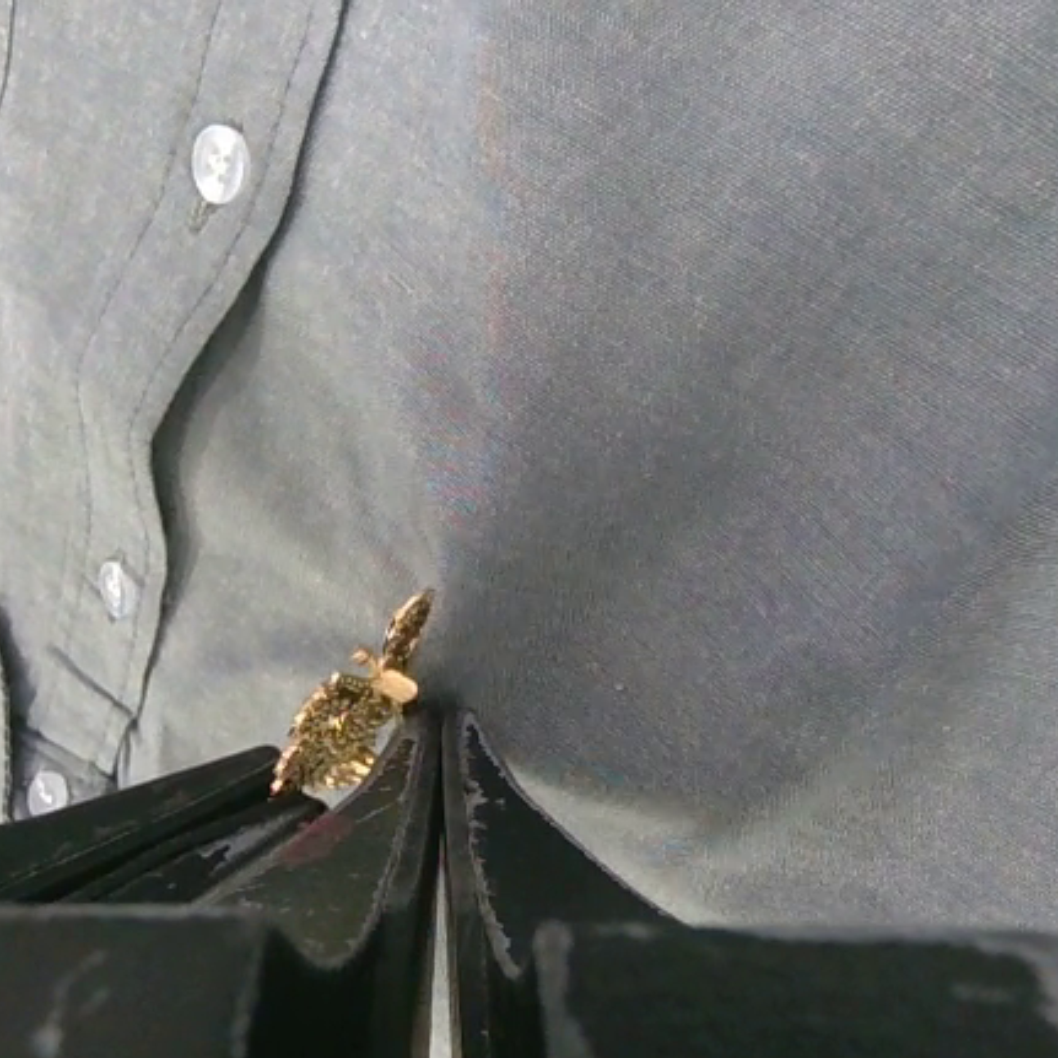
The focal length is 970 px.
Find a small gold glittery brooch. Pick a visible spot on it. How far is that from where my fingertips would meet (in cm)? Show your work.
Where the fingertips would meet: pixel (442, 728), depth ≈ 14.9 cm
Small gold glittery brooch: pixel (337, 725), depth ≈ 13.9 cm
Forward = object depth - fingertip depth = 13.9 - 14.9 = -1.0 cm
Right of the fingertips ≈ -1.5 cm
Down from the fingertips ≈ -0.2 cm
Total distance = √(forward² + right² + down²) = √((-1.0)² + (-1.5)² + (-0.2)²) = 1.8 cm
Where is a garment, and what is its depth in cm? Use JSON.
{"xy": [774, 357], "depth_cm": 11.6}
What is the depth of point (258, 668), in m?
0.18
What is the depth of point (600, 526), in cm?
13.5
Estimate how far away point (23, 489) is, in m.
0.20
